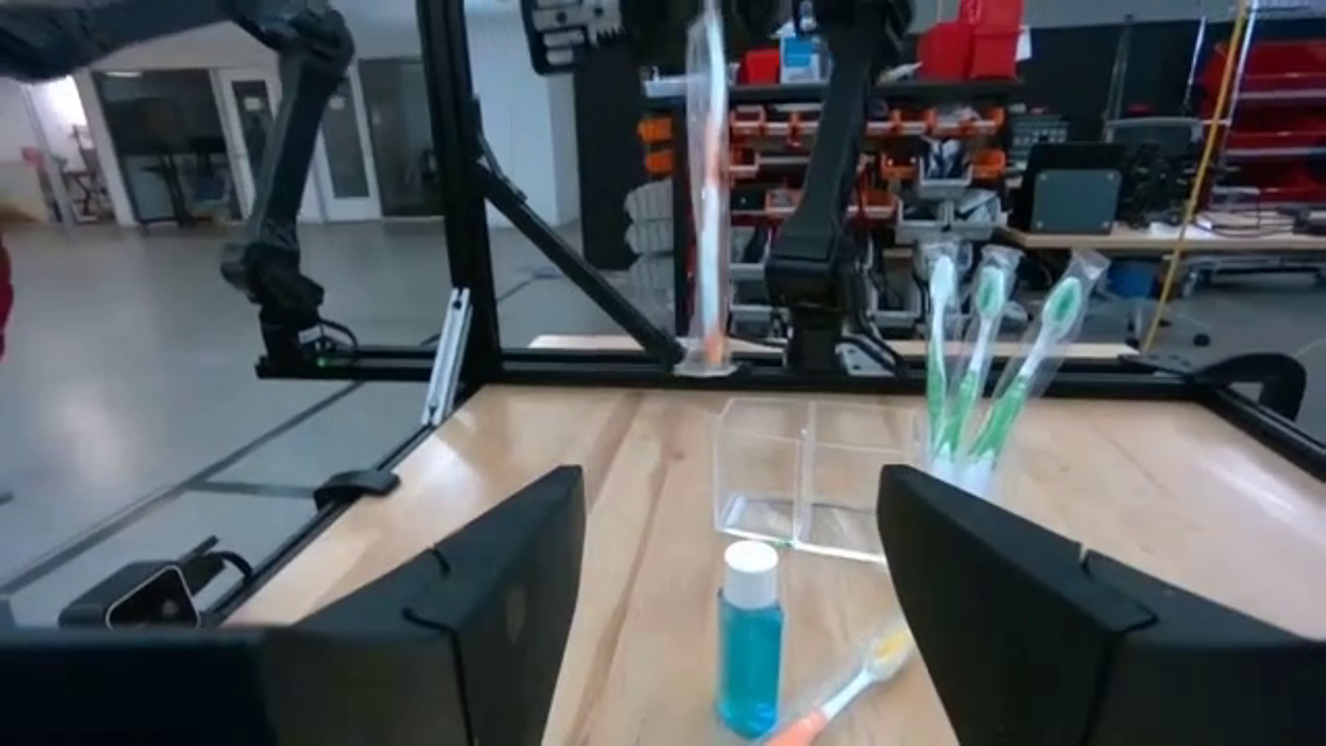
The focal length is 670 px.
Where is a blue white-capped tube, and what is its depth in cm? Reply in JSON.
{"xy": [748, 635], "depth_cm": 28.0}
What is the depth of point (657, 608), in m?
0.381
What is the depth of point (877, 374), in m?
0.673
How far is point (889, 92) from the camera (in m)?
2.002
